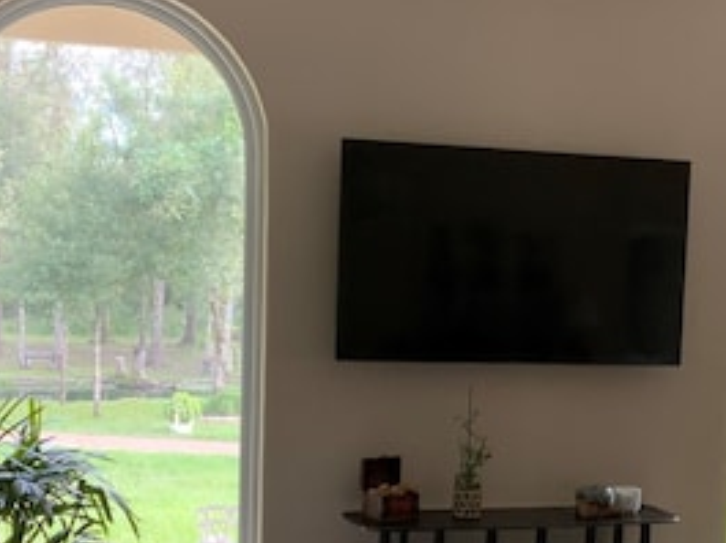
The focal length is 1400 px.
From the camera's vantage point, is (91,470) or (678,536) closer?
(91,470)

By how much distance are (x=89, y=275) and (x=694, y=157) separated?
241cm

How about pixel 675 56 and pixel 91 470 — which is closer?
pixel 91 470

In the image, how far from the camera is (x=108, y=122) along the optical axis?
17.0 ft

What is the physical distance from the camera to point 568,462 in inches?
215

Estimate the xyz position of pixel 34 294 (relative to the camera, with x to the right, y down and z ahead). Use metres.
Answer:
(-1.19, 0.09, 5.12)

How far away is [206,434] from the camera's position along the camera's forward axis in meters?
5.27

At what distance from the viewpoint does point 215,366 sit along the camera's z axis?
208 inches

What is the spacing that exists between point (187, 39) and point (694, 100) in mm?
2007

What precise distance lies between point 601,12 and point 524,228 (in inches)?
36.2

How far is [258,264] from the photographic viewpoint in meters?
5.22

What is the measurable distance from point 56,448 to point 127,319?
21.5 inches

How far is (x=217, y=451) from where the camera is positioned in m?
5.27

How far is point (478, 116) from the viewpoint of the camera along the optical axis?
211 inches

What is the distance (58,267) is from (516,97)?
1.83 meters

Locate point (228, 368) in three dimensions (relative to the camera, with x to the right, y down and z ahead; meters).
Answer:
(-0.51, 0.37, 5.30)

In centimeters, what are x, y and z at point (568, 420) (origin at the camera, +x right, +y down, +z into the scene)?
(81, 59, 545)

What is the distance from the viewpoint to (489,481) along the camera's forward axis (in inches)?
211

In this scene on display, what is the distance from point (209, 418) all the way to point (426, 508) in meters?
0.89

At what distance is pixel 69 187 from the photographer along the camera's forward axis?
16.9ft
